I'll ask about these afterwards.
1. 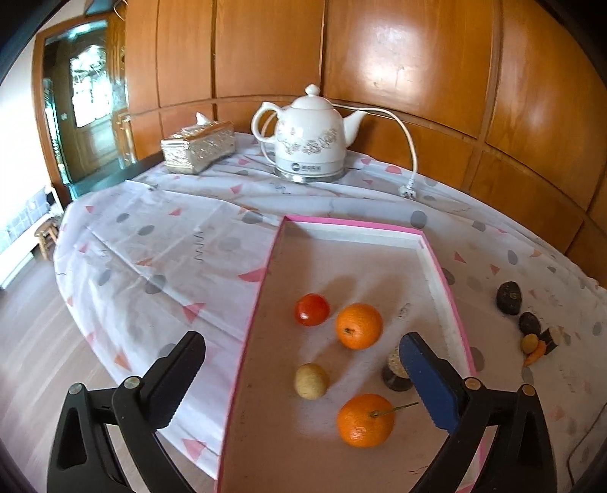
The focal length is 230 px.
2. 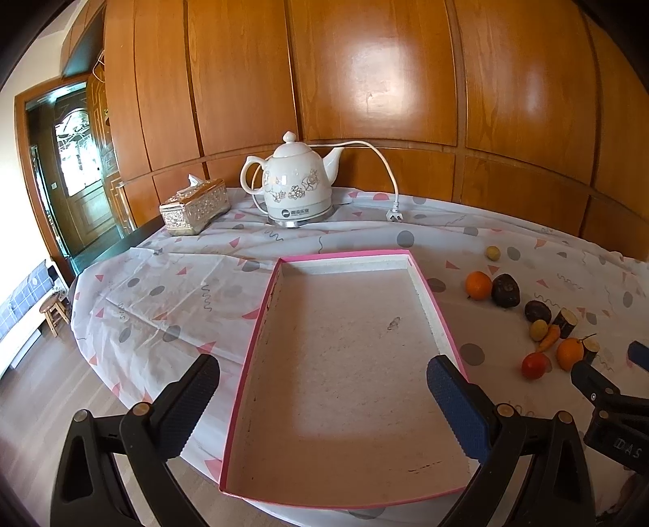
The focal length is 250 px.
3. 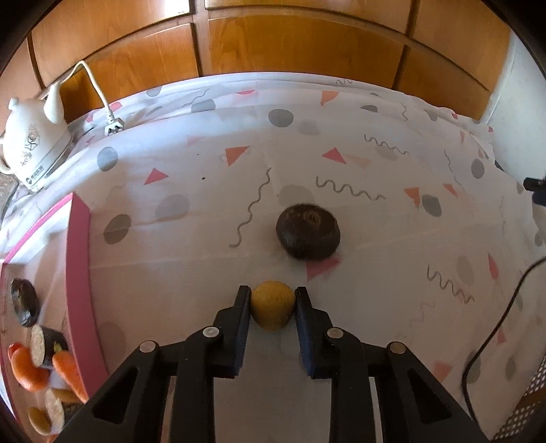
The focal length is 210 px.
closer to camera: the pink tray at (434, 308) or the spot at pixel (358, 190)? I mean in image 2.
The pink tray at (434, 308).
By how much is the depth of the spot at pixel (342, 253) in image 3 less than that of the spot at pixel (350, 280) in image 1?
0.107 m.
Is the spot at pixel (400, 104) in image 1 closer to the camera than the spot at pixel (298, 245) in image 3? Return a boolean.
False
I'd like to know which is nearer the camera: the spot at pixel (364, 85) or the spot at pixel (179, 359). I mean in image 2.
The spot at pixel (179, 359).
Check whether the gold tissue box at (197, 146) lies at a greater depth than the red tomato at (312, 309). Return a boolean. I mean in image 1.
True
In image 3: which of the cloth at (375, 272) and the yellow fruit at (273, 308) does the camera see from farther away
The cloth.
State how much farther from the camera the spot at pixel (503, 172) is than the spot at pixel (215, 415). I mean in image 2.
0.217 m.
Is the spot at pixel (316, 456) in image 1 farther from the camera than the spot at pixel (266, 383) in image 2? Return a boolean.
False
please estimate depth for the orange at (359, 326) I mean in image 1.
0.172 m.
